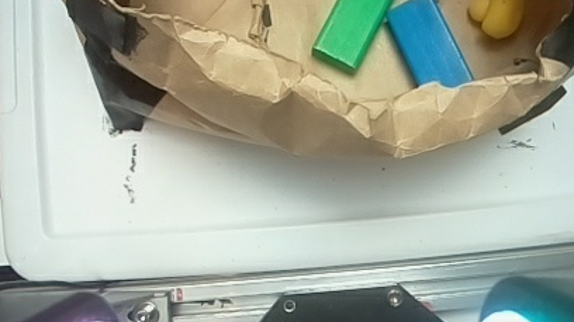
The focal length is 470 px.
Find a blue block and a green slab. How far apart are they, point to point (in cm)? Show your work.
Blue block: at (428, 40), depth ≈ 27.3 cm
Green slab: at (355, 17), depth ≈ 27.9 cm
Offset in the image plane ≈ 4.5 cm
Depth offset = 27.9 - 27.3 = 0.6 cm
Distance = sqrt(offset in the image plane^2 + depth offset^2) = sqrt(4.5^2 + 0.6^2) = 4.5 cm
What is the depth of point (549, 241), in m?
0.279
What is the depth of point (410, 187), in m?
0.284
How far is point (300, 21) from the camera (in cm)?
29.1
